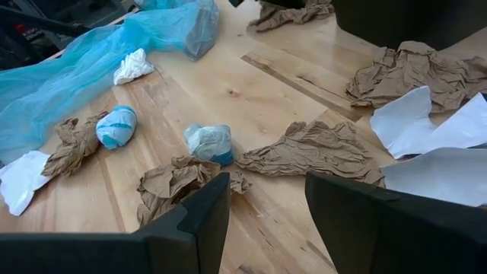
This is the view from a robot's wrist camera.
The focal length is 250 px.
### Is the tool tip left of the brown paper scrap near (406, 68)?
yes

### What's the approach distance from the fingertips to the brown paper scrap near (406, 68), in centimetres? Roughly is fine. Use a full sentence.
Moving straight along its axis, the tool tip reaches the level of the brown paper scrap near (406, 68) after 13 cm.

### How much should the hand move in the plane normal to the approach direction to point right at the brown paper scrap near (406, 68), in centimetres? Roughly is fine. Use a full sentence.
In the gripper frame, pointing the fingers straight at the brown paper scrap near (406, 68) calls for a shift of 13 cm to the right and 4 cm up.

